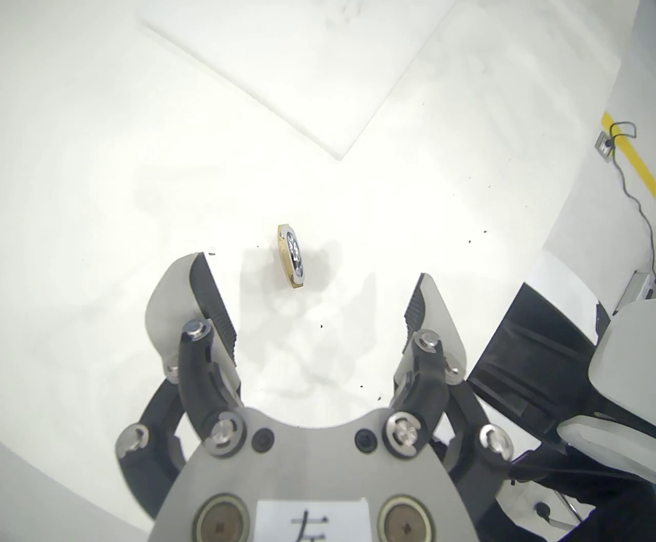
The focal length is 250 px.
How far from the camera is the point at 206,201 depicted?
0.628 feet

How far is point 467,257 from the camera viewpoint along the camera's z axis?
9.32 inches

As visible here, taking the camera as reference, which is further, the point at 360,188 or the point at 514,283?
the point at 514,283

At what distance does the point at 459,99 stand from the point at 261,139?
0.640 feet

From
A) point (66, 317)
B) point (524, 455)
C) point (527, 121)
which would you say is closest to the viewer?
point (66, 317)

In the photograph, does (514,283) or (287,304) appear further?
(514,283)

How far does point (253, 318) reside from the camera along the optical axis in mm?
203

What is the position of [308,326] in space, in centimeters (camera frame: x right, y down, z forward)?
(-0.9, 4.6, 21.1)

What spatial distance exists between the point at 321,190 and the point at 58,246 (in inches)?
8.20

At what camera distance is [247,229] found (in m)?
0.198

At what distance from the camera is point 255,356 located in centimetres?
20.4

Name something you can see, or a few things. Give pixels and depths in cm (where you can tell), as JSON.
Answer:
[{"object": "thin clear sheet", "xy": [318, 77]}, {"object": "small brass padlock", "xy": [291, 254], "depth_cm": 17.0}]

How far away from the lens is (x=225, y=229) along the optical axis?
195mm

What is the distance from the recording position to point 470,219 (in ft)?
0.772

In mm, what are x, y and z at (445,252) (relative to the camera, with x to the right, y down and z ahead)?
(121, -19, 232)

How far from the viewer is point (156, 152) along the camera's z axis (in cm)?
18.3

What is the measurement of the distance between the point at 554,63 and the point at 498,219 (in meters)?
0.215

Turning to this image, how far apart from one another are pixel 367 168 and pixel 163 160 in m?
0.165
